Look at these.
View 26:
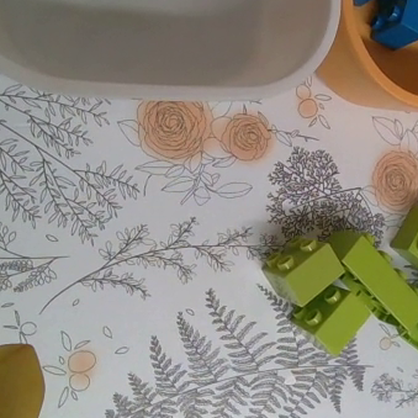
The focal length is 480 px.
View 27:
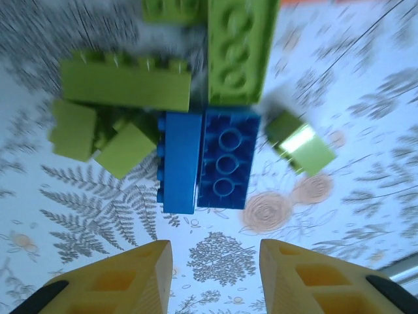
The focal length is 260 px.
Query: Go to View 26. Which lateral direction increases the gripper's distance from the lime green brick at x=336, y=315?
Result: left
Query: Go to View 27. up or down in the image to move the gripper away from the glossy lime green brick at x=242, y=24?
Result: down
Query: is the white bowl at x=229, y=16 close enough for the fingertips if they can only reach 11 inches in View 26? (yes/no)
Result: yes
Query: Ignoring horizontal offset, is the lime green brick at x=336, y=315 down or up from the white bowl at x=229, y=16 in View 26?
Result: down
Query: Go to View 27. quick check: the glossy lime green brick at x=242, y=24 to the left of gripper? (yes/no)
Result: no
